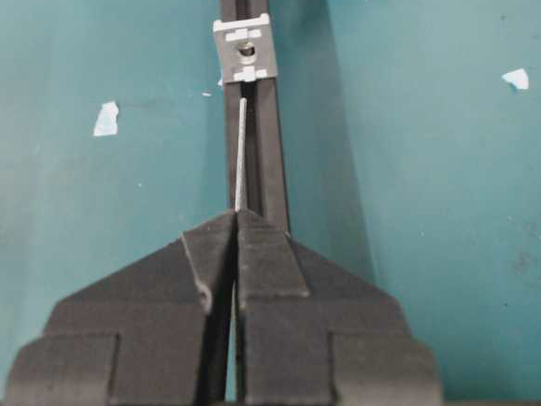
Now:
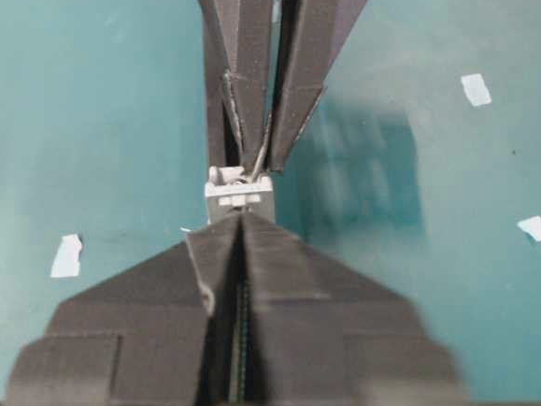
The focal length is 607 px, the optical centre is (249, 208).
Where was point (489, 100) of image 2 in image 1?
out of view
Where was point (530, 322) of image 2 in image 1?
[508, 154]
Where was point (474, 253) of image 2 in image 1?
[461, 102]
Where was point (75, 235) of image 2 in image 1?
[112, 102]
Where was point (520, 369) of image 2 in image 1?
[497, 190]
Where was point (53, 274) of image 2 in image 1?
[95, 133]
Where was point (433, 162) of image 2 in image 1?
[427, 29]
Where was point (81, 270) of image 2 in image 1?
[119, 130]
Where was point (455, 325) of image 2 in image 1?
[441, 159]
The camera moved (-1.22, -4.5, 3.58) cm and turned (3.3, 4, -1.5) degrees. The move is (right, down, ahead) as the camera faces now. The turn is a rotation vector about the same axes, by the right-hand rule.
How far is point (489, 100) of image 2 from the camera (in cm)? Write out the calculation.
Match in image 1: out of view, so can't triangulate
Estimated depth ≈ 26.9 cm
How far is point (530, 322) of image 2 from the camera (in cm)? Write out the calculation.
Match in image 1: (508, 154)
Lens distortion: small
Without the rotation = (508, 154) rotated by (-3.3, -4, 1.5) degrees = (459, 196)
Disparity in y = 196 − 322 = -126 px
Pixels from centre = 196 − 208 = -12 px
Depth = (focal length × move down − pixels from centre × move ahead) ÷ disparity = (607 × (-4.5) − (-12) × 3.58) ÷ (-126) = (-2731.5 − (-42.96)) ÷ (-126) = -2688.54 ÷ (-126) = 21.3 cm
